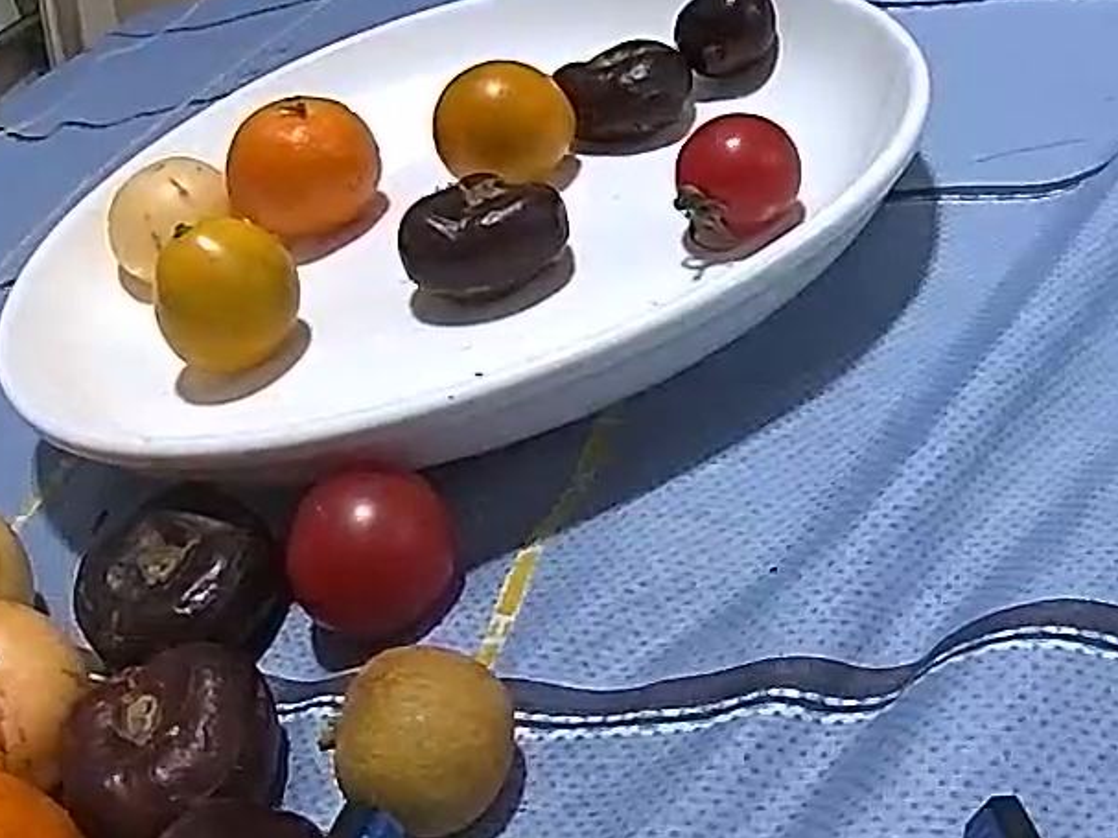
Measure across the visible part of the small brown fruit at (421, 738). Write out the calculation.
True size ≈ 2.7 cm
Edges: (347, 698), (509, 785)
Size in the image = sqrt((509 - 347)^2 + (785 - 698)^2) = 184 px
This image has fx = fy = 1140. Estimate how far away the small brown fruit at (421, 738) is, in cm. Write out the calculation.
Depth = focal length * true size / size in the image = 1140 * 2.7 / 184 = 16.7 cm
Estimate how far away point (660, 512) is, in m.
0.210
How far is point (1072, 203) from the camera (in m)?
0.255
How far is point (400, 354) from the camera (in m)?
0.260
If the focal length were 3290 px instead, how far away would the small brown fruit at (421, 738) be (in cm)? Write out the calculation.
Depth = focal length * true size / size in the image = 3290 * 2.7 / 184 = 48.3 cm
